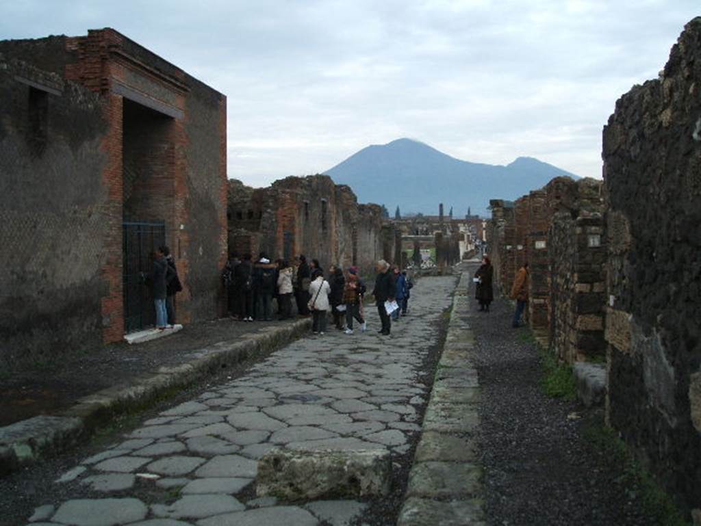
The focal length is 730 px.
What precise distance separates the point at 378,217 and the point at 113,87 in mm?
24274

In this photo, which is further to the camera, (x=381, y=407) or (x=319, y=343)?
(x=319, y=343)

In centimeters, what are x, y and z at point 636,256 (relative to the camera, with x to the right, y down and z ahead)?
(154, -4, 394)

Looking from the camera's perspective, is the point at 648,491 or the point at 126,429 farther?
the point at 126,429

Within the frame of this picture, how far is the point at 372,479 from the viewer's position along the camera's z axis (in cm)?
390

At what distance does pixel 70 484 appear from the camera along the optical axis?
4352mm

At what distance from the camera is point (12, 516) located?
3.84m

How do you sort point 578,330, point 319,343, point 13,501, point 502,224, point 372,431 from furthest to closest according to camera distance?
1. point 502,224
2. point 319,343
3. point 578,330
4. point 372,431
5. point 13,501

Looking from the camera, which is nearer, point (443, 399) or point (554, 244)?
point (443, 399)

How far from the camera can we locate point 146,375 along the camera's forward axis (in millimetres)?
7168

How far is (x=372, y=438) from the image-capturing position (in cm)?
528

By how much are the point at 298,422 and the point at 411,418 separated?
95cm

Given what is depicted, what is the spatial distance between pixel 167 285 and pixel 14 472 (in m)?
6.65

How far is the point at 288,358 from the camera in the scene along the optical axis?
9.55 m

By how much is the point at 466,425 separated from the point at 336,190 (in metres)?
17.8

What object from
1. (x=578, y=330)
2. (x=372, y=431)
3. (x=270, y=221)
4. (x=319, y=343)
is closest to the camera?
(x=372, y=431)

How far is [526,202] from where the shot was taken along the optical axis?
16062 mm

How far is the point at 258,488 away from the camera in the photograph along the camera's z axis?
397 cm

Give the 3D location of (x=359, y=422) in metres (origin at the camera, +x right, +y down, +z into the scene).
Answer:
(0.07, 1.26, 5.79)

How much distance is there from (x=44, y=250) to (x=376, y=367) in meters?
4.00

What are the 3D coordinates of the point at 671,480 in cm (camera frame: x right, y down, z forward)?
(139, 94, 317)

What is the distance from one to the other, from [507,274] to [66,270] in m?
11.7

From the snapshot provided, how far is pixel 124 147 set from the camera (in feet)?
38.8
